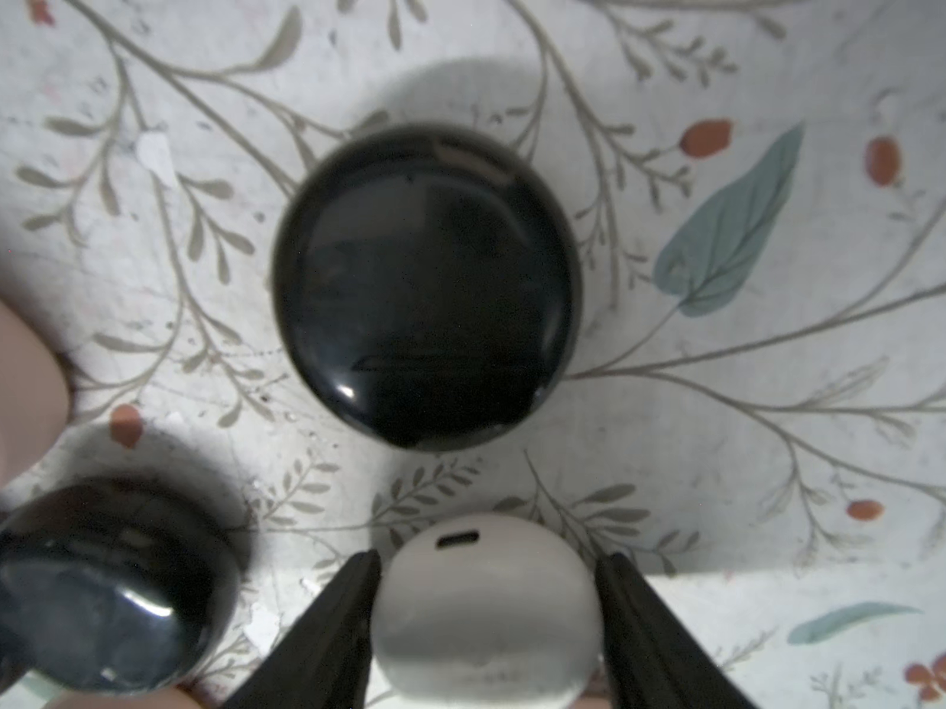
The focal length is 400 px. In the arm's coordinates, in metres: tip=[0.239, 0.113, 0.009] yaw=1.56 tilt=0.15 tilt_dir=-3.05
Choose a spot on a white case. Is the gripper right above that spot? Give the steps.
White case: at (480, 621)
Where the gripper would land: (494, 574)
Gap right in the image ≈ -0.002 m
Gap up in the image ≈ 0.007 m, after correcting for the viewing angle (in raw pixels, the point is below the landing spot)
Image right, in the arm's axes = (cos(yaw), sin(yaw)) = (cos(1.56), sin(1.56)) = (0.011, 1.000)
Image up, in the arm's axes = (-sin(yaw), cos(yaw)) = (-1.000, 0.011)
Move = gap right × image right + gap up × image up = -0.002 × (0.011, 1.000) + 0.007 × (-1.000, 0.011) = (-0.007, -0.002) m
New position = tip + move = (0.239, 0.113) + (-0.007, -0.002) = (0.232, 0.111) m
Length of the move = √((-0.007)² + (-0.002)²) = 0.007 m
Lined up (within 0.02 m)? 0.007 < 0.02, so yes
